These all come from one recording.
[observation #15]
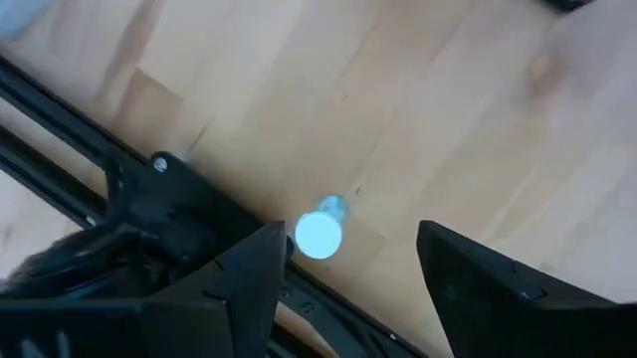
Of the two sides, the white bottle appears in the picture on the left.
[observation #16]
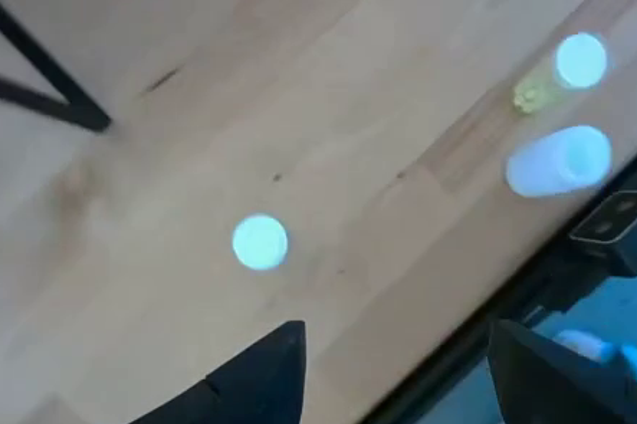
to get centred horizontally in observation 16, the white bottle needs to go left.
